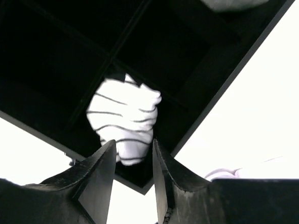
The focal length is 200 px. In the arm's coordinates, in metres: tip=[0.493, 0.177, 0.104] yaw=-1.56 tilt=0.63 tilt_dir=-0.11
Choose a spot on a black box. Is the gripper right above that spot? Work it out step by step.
Black box: pixel (36, 112)
Spot straight below the gripper: (132, 136)
Error right in the image: about -0.083 m
Error up in the image: about 0.020 m
Image right, in the arm's axes = (cos(yaw), sin(yaw)) = (cos(-1.56), sin(-1.56)) = (0.011, -1.000)
Image up, in the arm's axes = (-sin(yaw), cos(yaw)) = (1.000, 0.011)
Move = error right * image right + error up * image up = -0.083 * (0.011, -1.000) + 0.020 * (1.000, 0.011) = (0.019, 0.083) m
Target = tip + move = (0.493, 0.177) + (0.019, 0.083) = (0.512, 0.260) m
Length of the move = sqrt(0.019^2 + 0.083^2) = 0.085 m
Lined up (within 0.02 m)? 0.085 >= 0.02, so no
